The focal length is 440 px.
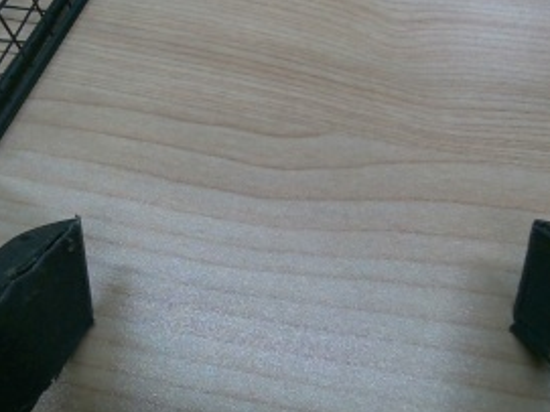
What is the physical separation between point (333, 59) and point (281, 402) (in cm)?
9.3

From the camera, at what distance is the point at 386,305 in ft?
0.32

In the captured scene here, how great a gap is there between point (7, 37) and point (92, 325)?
0.10 m

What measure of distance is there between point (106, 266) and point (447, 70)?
10.7cm

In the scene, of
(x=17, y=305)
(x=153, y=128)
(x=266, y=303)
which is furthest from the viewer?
(x=153, y=128)

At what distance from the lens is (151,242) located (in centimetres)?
10.3

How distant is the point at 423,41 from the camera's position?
0.437 feet

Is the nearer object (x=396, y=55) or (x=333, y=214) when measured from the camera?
(x=333, y=214)

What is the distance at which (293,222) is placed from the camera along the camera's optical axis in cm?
10.6

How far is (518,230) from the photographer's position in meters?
0.11

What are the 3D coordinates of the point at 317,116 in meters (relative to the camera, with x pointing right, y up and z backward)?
(0.011, 0.024, -0.120)

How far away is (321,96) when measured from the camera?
0.12m

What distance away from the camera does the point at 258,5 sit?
0.14m

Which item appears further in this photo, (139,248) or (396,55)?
(396,55)

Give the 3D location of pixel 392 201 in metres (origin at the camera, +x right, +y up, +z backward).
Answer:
(0.029, 0.001, -0.109)

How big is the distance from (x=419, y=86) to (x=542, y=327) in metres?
0.07

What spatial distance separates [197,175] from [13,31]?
79 millimetres

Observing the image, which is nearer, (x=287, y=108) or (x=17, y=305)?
(x=17, y=305)

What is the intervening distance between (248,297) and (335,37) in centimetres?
8.3

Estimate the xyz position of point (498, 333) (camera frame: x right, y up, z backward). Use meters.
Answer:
(0.048, -0.027, -0.095)

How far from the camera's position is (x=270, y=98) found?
12.3 cm

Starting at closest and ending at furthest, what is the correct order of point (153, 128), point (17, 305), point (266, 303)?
point (17, 305)
point (266, 303)
point (153, 128)

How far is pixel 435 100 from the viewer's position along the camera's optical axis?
0.404ft
